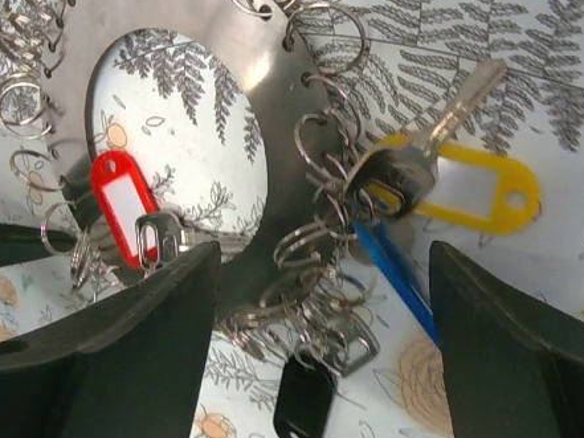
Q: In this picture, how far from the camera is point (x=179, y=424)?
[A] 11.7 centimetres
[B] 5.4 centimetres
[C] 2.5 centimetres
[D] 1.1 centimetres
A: A
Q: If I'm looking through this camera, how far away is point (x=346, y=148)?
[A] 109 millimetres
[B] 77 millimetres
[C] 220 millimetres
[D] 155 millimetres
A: D
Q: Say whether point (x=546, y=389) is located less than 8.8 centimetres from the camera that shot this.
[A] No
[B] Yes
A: B
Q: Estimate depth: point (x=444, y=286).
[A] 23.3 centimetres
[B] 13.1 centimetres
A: B
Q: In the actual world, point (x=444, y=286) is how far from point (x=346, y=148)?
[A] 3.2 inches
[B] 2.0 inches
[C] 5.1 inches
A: B
